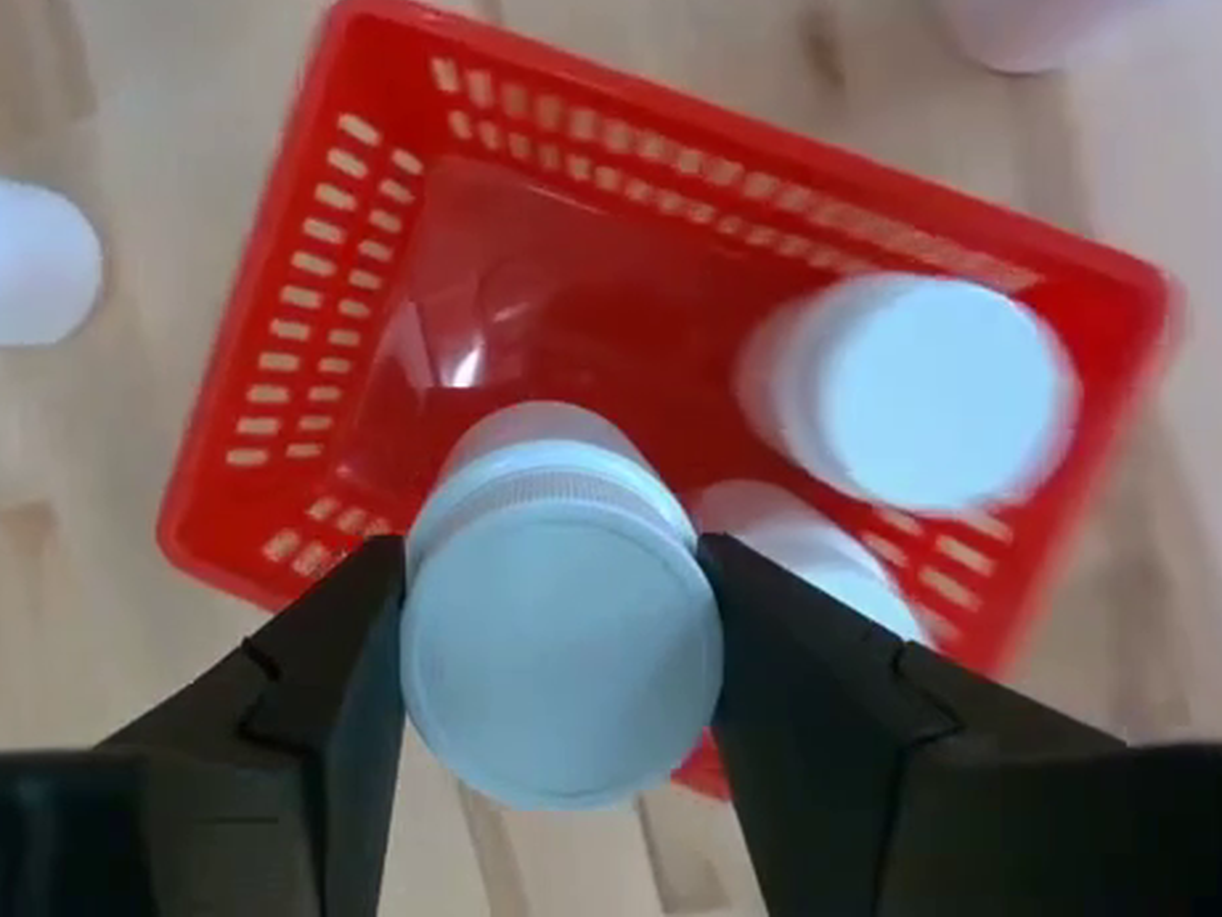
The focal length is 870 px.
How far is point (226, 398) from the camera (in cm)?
16.3
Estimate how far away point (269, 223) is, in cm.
15.6
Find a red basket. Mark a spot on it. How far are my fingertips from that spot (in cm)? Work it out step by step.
Where the fingertips would meet: pixel (570, 582), depth ≈ 10.9 cm
Red basket: pixel (539, 229), depth ≈ 20.5 cm
Ahead = object depth - fingertip depth = 20.5 - 10.9 = 9.6 cm
Right of the fingertips ≈ 0.2 cm
Down from the fingertips ≈ -6.7 cm
Distance = √(ahead² + right² + down²) = √(9.6² + 0.2² + (-6.7)²) = 11.7 cm
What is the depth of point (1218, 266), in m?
0.189
